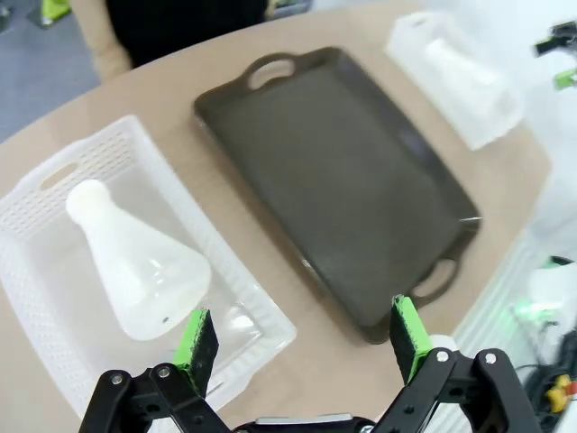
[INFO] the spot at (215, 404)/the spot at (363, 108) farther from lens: the spot at (363, 108)
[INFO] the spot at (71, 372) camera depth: 24.5 cm
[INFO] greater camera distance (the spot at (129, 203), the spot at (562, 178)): the spot at (562, 178)
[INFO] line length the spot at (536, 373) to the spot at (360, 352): 70.9 cm
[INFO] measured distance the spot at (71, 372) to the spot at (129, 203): 20.1 cm
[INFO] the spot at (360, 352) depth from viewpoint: 36.8 cm
